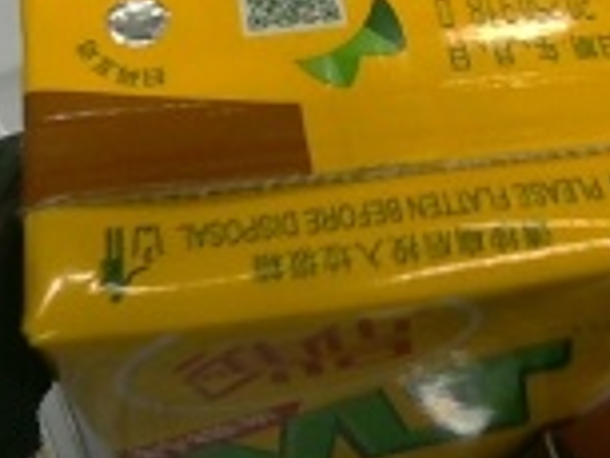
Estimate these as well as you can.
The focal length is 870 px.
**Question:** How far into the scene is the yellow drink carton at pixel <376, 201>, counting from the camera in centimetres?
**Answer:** 7.0 cm

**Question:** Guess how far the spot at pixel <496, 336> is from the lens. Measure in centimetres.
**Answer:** 7.8 cm

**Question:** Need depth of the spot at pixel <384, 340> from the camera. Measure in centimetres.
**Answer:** 8.1 cm

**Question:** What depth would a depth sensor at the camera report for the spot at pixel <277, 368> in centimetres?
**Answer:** 7.7 cm

